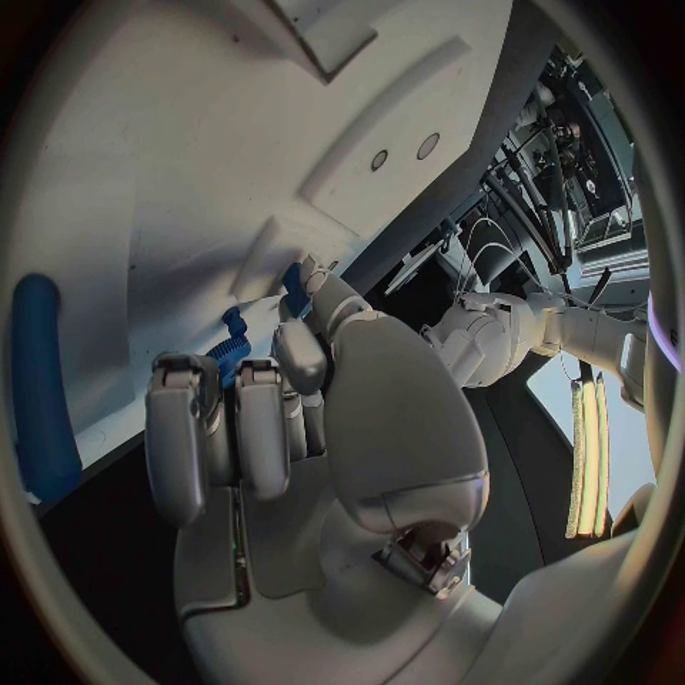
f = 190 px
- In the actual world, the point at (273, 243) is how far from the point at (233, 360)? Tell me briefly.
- Straight line: 107 millimetres.
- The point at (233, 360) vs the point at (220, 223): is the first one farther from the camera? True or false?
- true
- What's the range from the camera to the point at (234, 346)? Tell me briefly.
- The camera is 156 millimetres from the point at (234, 346).
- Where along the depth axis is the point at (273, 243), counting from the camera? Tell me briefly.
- Depth: 94 millimetres.
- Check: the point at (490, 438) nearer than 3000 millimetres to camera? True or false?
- true
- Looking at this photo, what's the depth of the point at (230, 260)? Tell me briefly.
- Approximately 88 millimetres.
